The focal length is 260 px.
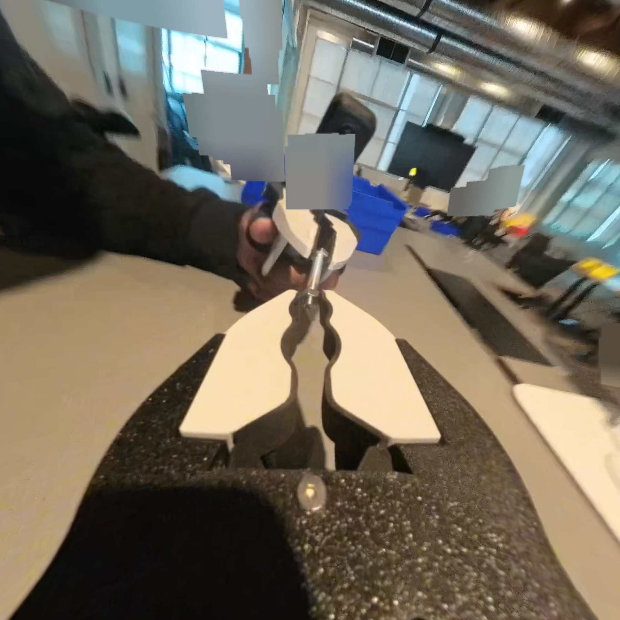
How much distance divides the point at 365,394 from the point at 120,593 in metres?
0.057

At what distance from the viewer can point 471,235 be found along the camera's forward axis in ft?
11.460

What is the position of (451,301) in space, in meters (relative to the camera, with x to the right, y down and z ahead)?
(0.243, -0.015, 0.447)

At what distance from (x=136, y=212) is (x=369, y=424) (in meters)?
0.327

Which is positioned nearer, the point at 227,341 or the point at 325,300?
the point at 227,341

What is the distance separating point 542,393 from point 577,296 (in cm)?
491.9

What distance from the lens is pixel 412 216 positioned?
141.68 inches

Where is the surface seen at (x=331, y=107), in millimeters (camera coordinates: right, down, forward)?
(18, -170, 218)

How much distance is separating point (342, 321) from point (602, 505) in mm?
281

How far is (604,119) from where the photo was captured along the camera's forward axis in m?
4.397

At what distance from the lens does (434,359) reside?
29.9cm

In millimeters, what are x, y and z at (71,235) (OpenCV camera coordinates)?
(-264, -83, 287)

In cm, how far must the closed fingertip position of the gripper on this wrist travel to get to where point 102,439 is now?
14.5

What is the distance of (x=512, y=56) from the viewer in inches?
144.98

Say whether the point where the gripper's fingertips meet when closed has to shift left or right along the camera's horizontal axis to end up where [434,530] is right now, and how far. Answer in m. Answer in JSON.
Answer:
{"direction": "right", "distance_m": 0.022}

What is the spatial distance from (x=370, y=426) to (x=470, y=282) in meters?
0.589

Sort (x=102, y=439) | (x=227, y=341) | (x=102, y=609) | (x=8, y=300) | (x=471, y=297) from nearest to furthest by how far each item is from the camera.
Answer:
(x=102, y=609), (x=227, y=341), (x=102, y=439), (x=8, y=300), (x=471, y=297)

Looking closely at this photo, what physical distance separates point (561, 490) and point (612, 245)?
7.231 metres

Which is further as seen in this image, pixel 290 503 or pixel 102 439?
pixel 102 439

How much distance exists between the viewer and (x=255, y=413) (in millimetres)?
67

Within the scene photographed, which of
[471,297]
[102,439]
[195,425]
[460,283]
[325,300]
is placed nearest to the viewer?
[195,425]

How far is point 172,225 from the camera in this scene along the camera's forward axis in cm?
29.0

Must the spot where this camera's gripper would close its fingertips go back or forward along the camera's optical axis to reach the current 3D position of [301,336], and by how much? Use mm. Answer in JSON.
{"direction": "forward", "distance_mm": 122}

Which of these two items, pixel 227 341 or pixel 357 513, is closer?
pixel 357 513

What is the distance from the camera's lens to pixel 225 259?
11.93 inches

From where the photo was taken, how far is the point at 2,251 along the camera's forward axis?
247 mm

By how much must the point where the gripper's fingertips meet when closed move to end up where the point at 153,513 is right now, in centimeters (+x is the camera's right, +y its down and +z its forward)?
(-2.7, 4.6, -9.8)
